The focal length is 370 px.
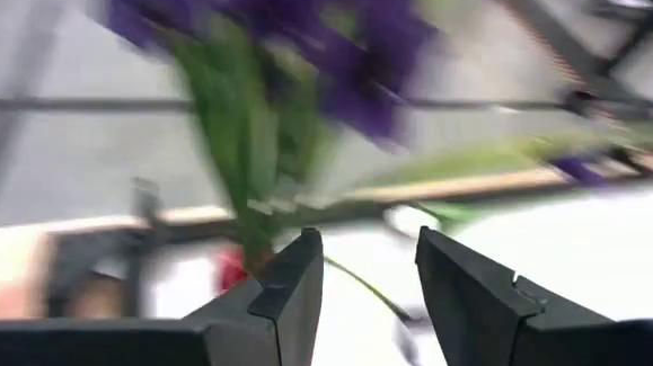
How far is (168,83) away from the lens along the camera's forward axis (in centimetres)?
168.0

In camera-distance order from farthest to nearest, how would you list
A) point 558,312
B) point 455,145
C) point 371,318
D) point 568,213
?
point 455,145 → point 568,213 → point 371,318 → point 558,312

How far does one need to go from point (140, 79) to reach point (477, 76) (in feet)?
6.277

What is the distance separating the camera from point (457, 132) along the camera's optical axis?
75.47 inches

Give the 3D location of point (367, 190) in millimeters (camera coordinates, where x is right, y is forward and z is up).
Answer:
(49, 436, -9)

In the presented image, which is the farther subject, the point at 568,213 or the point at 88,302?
the point at 568,213

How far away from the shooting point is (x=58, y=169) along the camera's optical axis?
1.313m

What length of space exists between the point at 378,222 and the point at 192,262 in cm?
20.1

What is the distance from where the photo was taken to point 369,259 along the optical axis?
1.283 feet

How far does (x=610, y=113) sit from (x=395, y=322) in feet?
9.018

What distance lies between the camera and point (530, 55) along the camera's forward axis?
8.468 feet

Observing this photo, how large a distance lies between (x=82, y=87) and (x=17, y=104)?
0.228 m

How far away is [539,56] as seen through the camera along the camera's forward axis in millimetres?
2607

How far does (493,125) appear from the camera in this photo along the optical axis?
2.008 metres

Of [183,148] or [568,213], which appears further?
[183,148]

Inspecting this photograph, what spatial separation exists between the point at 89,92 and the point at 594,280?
1796 millimetres

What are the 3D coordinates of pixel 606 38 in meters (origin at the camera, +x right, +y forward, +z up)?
(2.409, 3.014, 1.243)

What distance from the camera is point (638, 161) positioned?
0.585m

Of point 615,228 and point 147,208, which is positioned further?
point 615,228

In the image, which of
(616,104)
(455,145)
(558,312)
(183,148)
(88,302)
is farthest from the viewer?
(616,104)

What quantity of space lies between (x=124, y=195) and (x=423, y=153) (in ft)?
4.225

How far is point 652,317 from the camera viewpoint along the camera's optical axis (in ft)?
1.365

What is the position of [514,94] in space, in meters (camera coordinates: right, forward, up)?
(1.189, 2.246, 0.562)
